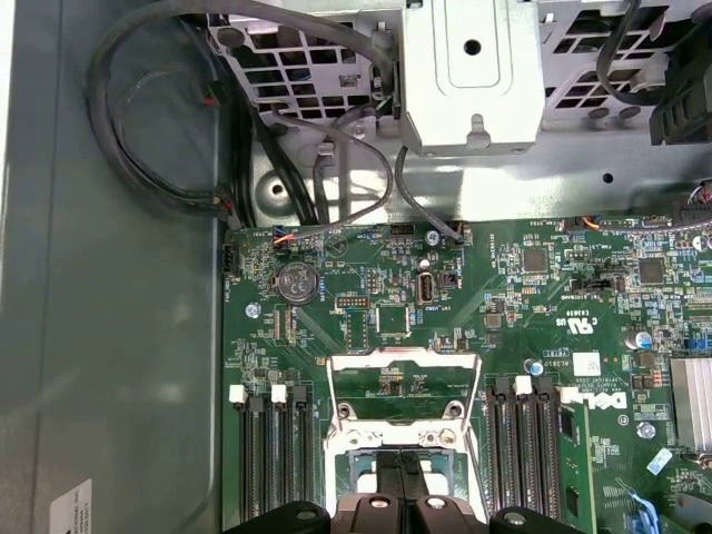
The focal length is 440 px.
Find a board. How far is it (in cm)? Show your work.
Pixel: (594, 308)
Edges: (224, 376), (670, 376)
Size in pixels = 670 − 224 = 446 px
Real size ≈ 22.5 cm
Depth = focal length × real size ÷ size in pixels = 440 × 22.5 ÷ 446 = 22.2 cm
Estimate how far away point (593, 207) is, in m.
0.241
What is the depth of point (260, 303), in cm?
23.2
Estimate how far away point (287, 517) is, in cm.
9.8
